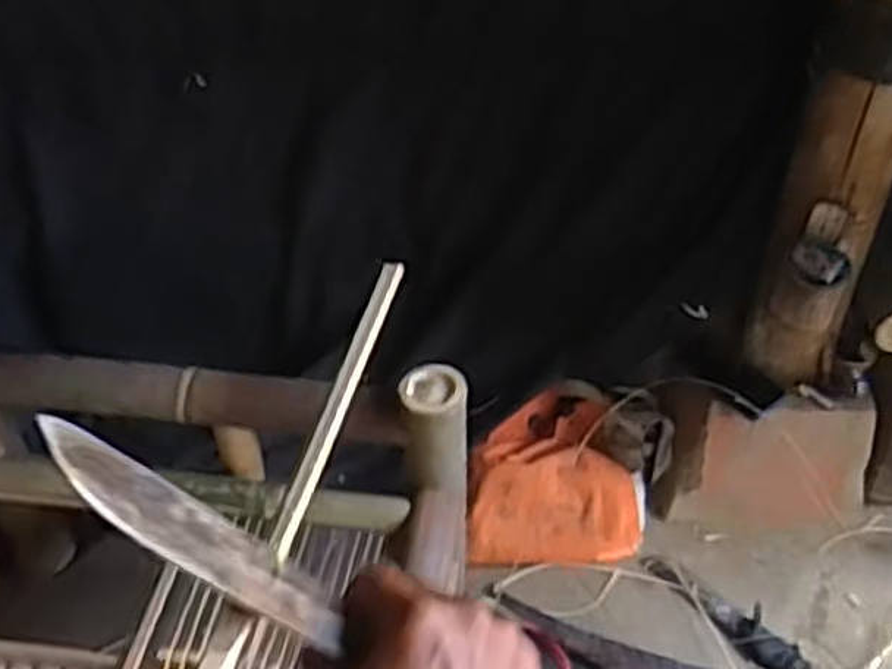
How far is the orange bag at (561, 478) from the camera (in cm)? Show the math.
Endpoints: (553, 386), (553, 563)
True size ≈ 27.0 cm
Apparent size = 563 - 386 = 177 px
Focal length ≈ 1000 px
Distance from the camera = focal length * true size / apparent size = 1000 * 27.0 / 177 = 152.5 cm
